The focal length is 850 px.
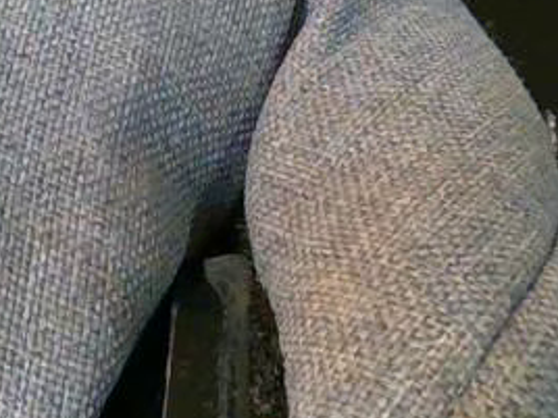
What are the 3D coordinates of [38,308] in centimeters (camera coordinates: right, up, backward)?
(-2.0, -0.8, -7.0)

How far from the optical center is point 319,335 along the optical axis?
0.068 meters

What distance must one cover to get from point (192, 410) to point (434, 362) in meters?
0.019

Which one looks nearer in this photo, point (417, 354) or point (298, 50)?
point (417, 354)

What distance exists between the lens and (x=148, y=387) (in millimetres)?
72

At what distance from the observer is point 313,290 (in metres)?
0.072

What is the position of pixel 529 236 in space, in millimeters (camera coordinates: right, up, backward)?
(22, -2, -76)

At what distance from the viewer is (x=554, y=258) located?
7.8 cm

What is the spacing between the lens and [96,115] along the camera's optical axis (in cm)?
8.0

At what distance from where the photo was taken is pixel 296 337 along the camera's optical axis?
0.230ft

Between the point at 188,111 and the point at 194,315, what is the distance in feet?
0.074

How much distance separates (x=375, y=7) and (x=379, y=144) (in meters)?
0.030

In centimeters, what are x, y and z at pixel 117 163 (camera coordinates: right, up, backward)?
(-1.5, 0.4, -8.0)

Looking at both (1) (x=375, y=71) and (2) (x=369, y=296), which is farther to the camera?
(1) (x=375, y=71)

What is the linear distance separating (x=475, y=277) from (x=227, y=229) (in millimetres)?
35

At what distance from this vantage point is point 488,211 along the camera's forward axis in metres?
0.076

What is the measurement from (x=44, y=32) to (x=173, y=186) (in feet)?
0.066

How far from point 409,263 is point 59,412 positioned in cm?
3.0

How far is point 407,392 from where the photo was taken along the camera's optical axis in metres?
0.063

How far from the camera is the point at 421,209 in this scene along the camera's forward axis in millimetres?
75
